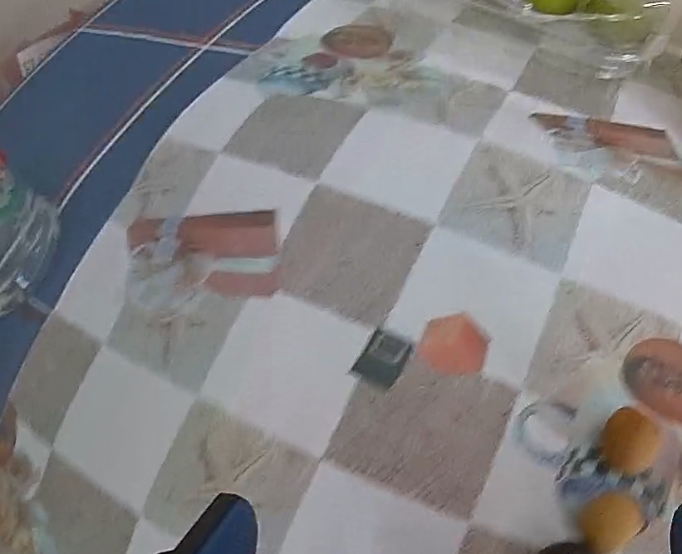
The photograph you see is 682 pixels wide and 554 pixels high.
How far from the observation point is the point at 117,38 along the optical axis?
0.407 meters

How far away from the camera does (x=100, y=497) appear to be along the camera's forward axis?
0.679 ft

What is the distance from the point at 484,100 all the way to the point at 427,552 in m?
0.251

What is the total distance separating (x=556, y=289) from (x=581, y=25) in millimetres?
163

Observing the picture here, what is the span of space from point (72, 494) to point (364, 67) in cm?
30.0

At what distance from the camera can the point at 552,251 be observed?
232 millimetres

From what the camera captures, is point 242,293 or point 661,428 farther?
point 242,293

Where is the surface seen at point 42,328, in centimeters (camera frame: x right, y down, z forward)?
(-17.5, 2.2, 25.9)

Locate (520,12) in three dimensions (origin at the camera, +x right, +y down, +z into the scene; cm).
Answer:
(9.2, -15.5, 25.2)

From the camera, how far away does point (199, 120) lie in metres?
0.305

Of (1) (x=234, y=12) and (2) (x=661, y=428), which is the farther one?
(1) (x=234, y=12)

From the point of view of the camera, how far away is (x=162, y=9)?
0.419 m

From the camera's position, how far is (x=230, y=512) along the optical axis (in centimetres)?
9.6

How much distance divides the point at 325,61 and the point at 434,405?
0.243 meters

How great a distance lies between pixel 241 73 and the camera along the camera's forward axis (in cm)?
32.9

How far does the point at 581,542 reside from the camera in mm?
157

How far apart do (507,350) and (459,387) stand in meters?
0.028

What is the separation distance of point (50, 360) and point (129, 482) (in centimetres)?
8.8

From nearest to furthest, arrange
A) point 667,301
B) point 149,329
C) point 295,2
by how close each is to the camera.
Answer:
1. point 667,301
2. point 149,329
3. point 295,2

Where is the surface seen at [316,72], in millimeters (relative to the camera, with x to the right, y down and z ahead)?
(-21, -136, 322)

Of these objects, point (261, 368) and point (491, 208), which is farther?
point (491, 208)

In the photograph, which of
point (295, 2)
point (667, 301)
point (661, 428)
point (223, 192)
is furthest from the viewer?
point (295, 2)

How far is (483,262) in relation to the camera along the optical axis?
23.4 cm
